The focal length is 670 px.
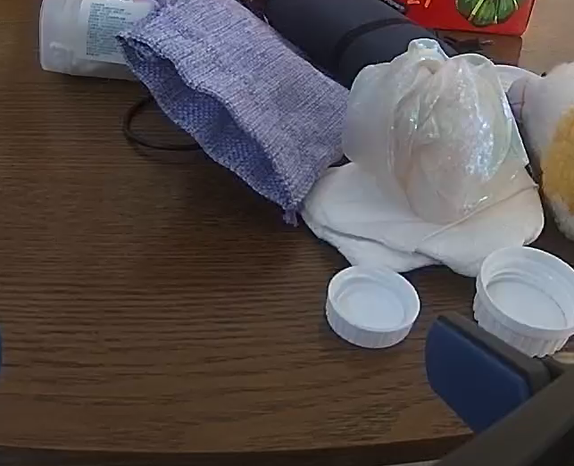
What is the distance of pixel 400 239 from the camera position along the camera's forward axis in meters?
0.232

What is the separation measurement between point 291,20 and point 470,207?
6.03 inches

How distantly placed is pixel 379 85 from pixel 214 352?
0.106 metres

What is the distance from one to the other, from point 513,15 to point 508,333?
30.4 centimetres

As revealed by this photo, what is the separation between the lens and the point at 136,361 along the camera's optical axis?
0.628 feet

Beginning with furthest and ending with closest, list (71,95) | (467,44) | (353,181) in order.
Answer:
(467,44), (71,95), (353,181)

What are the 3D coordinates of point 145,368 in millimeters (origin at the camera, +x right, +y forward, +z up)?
(-41, 190, -40)

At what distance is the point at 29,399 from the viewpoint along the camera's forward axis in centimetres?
17.4

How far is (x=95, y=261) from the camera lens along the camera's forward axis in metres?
0.221

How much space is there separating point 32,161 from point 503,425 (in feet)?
0.752

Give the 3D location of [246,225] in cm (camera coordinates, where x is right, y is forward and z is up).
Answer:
(-1.5, 24.7, 0.3)

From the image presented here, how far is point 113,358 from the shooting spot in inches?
7.51

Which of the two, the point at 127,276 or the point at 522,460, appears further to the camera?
the point at 127,276

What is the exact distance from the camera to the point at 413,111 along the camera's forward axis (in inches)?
8.59

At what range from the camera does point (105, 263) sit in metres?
0.221

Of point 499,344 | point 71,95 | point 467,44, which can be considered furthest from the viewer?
point 467,44

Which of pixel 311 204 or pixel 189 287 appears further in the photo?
pixel 311 204

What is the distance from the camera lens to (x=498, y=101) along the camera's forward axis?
225 mm

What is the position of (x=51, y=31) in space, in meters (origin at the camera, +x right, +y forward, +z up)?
(-0.111, 0.291, 0.094)

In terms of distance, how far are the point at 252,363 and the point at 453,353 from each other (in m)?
0.083

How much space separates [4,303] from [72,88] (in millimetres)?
145

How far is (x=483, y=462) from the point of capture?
73 millimetres

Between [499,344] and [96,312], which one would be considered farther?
[96,312]
